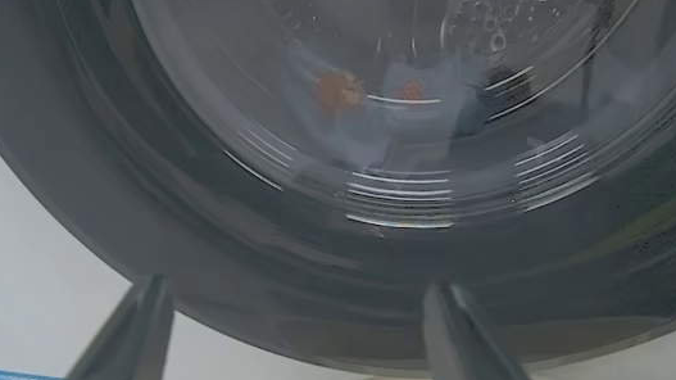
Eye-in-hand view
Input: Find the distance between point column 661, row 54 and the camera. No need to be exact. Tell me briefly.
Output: About 340 mm.
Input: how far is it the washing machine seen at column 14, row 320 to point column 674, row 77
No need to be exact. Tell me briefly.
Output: Close to 462 mm.
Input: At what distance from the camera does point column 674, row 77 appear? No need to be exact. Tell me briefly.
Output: Roughly 342 mm from the viewpoint.
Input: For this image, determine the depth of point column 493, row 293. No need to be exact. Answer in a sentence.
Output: It's 365 mm away.
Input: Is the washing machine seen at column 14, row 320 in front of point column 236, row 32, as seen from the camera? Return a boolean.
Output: false
